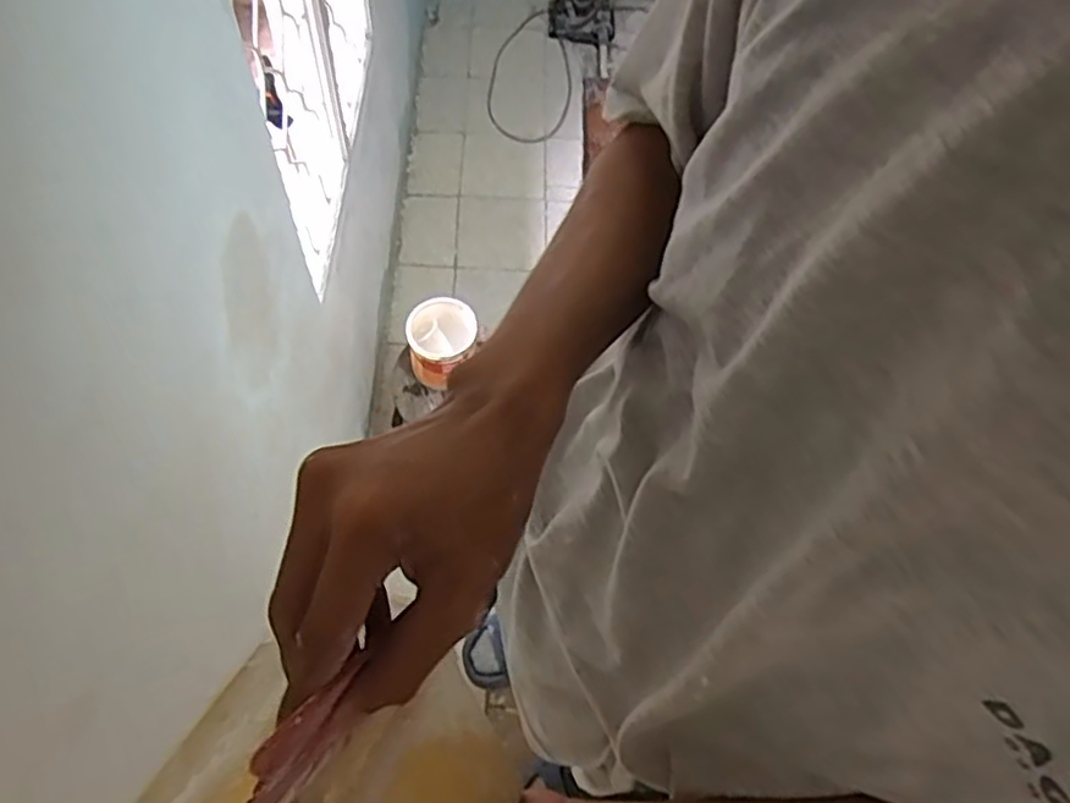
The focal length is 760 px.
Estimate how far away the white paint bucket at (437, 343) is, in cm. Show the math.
Opposite edges: (442, 296), (442, 390)
Actual size ≈ 21.4 cm
Size in the image = 390 − 296 = 94 px
Depth = focal length × actual size / size in the image = 760 × 21.4 / 94 = 173.0 cm
